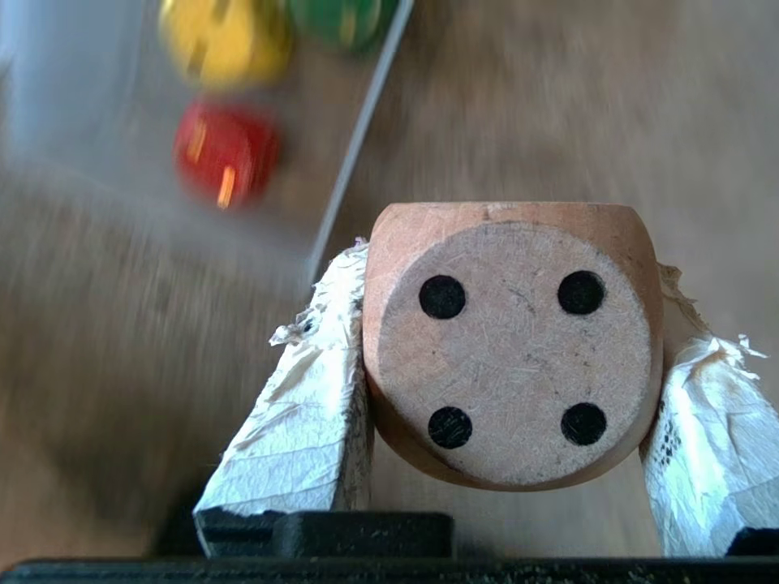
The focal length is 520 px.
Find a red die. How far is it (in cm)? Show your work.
Location: (227, 140)
Edge pixels: (204, 194), (242, 110)
Apparent size = sqrt((242 - 204)**2 + (194 - 110)**2) = 92 px
Real size ~ 5.8 cm
Depth = focal length * real size / apparent size = 520 * 5.8 / 92 = 32.8 cm
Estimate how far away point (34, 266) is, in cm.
42.9
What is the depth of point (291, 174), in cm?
37.1
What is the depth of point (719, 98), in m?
0.328
